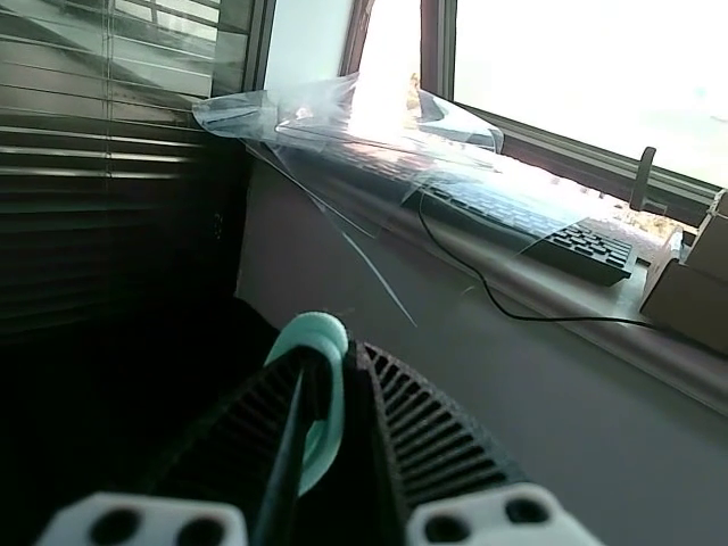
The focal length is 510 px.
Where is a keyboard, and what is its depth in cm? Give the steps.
Pixel: (458, 201)
Endpoints: (328, 146), (631, 271)
Span in the image = √((631 - 328)² + (271 - 146)²) = 328 px
Actual span ≈ 34.0 cm
Depth = focal length · actual span / span in the image = 510 · 34.0 / 328 = 52.9 cm
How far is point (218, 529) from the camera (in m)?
0.072
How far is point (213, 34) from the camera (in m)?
0.644
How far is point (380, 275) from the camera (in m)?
0.605
